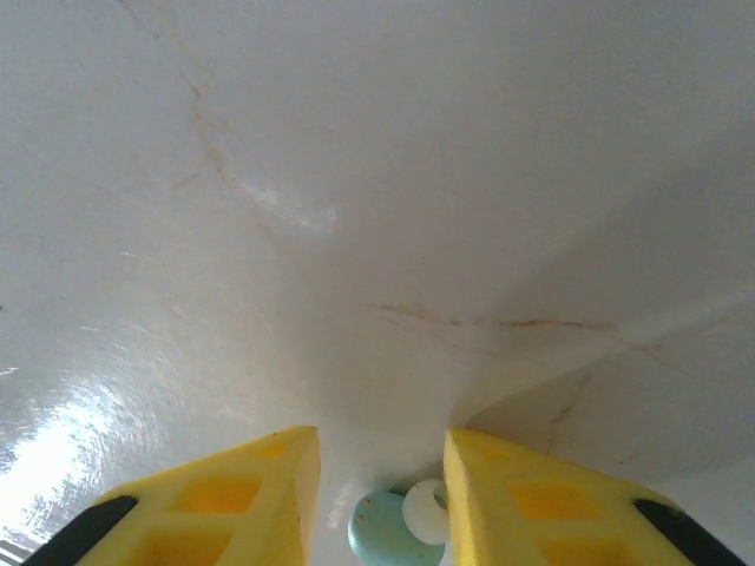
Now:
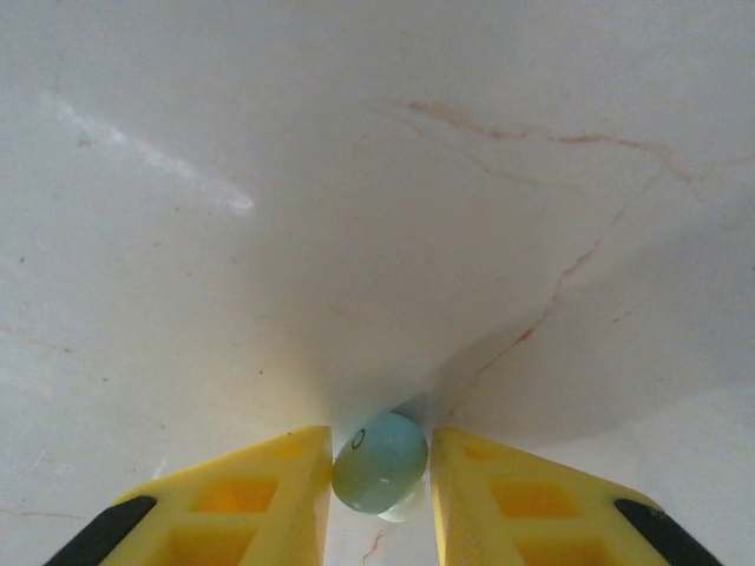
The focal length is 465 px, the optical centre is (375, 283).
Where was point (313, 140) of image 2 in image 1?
[326, 334]
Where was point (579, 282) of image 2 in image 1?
[574, 433]
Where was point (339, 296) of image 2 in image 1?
[373, 435]
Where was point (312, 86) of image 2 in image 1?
[317, 302]
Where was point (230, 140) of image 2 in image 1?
[274, 336]
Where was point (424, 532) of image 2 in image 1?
out of view
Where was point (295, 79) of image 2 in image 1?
[305, 299]
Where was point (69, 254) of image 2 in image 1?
[194, 401]
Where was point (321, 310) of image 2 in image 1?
[363, 444]
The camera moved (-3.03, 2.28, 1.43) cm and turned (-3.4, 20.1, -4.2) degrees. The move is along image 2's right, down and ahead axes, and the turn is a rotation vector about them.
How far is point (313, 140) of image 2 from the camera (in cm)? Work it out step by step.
In image 1: (326, 334)
Lens distortion: small
Corrected for the turn = (326, 334) rotated by (3.4, -20.1, 4.2) degrees = (145, 299)
Shift in x = 145 - 313 = -168 px
Pixels from centre = 145 - 375 = -230 px
Depth = (focal length * move right - pixels from centre * move ahead) / shift = (465 * (-3.03) - (-230) * 1.43) / (-168) = (-1408.95 - (-328.9)) / (-168) = -1080.05 / (-168) = 6.4 cm
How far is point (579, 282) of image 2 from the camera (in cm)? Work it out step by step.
In image 1: (574, 433)
Lens distortion: small
Corrected for the turn = (574, 433) rotated by (3.4, -20.1, 4.2) degrees = (389, 400)
Shift in x = 389 - 579 = -190 px
Pixels from centre = 389 - 375 = 14 px
Depth = (focal length * move right - pixels from centre * move ahead) / shift = (465 * (-3.03) - 14 * 1.43) / (-190) = (-1408.95 - 20.02) / (-190) = -1428.97 / (-190) = 7.5 cm
